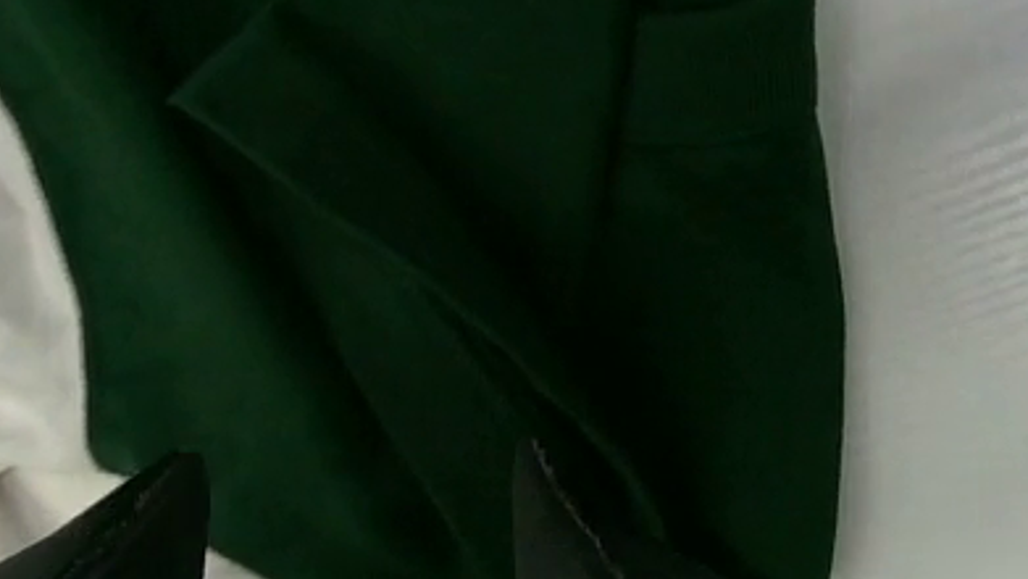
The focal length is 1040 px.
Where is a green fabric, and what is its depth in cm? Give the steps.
Pixel: (416, 122)
Endpoints: (78, 284), (810, 12)
Span in the image = √((810 − 78)² + (284 − 12)²) = 781 px
True span ≈ 16.2 cm
Distance = focal length × true span ÷ span in the image = 1040 × 16.2 ÷ 781 = 21.6 cm
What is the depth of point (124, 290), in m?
0.231
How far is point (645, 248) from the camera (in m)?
0.211
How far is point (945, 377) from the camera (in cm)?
20.6
